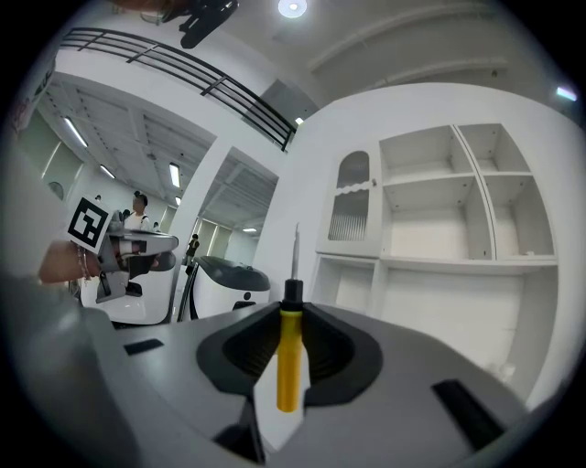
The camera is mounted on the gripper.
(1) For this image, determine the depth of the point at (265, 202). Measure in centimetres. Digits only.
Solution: 351.9
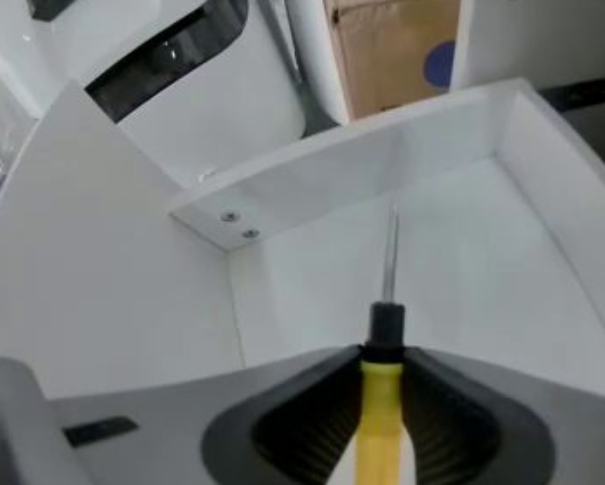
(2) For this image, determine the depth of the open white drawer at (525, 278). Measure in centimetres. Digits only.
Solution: 15.3
